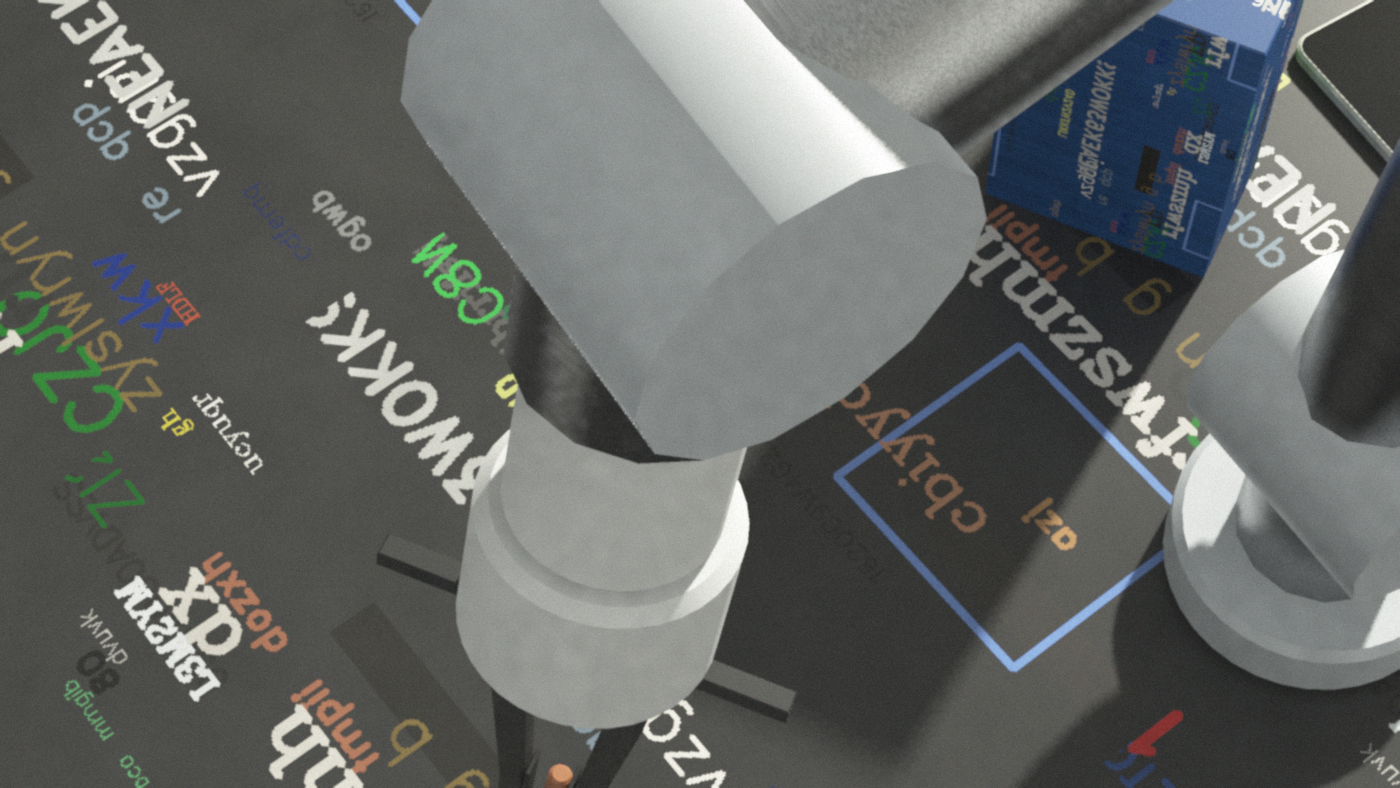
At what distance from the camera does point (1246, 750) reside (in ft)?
3.664

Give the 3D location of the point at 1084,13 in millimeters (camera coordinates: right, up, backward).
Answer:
(86, 85, -595)

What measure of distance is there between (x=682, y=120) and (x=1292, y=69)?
0.779 metres

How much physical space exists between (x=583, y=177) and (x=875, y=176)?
0.210ft

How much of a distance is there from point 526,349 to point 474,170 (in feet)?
0.186

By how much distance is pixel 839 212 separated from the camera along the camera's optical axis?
1.864 ft

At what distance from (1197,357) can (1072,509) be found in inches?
3.87

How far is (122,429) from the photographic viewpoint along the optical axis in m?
1.200

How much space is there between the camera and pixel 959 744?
1.120 m

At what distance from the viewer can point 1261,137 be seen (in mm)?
1224

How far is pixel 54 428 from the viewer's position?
47.29 inches

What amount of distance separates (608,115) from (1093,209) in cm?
67.8

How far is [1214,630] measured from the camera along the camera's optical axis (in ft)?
3.686

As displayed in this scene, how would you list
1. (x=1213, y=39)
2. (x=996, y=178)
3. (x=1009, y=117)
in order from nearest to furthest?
(x=1009, y=117) < (x=1213, y=39) < (x=996, y=178)

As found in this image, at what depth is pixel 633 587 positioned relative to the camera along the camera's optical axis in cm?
70.5

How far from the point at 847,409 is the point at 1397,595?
252 millimetres

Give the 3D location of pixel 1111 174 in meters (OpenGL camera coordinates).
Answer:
(0.184, 0.098, -1.197)

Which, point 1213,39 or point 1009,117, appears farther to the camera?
point 1213,39

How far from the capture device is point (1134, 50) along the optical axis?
1117 millimetres

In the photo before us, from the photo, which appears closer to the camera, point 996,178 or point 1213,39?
point 1213,39

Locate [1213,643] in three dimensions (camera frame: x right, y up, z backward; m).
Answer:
(0.217, -0.106, -1.132)

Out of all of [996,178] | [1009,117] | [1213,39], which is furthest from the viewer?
[996,178]
